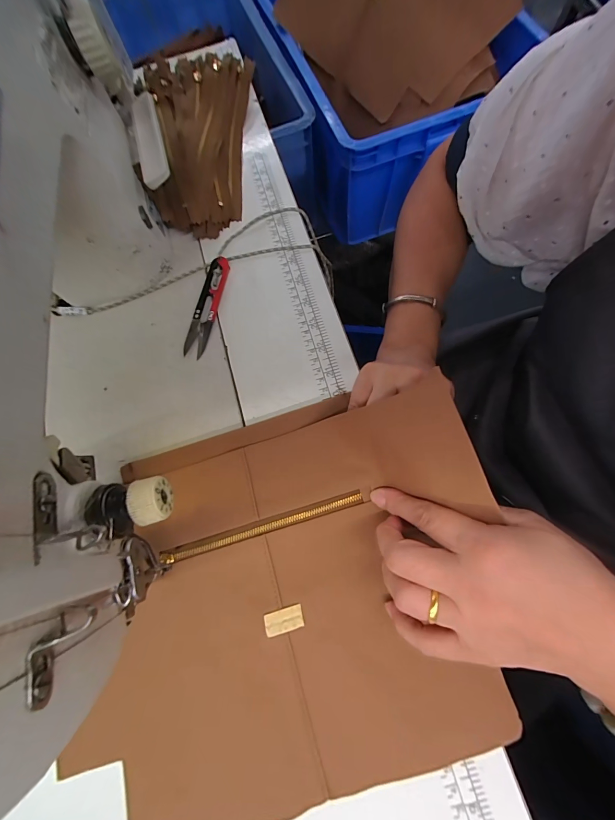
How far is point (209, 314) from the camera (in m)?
0.305
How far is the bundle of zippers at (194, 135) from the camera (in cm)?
35.7
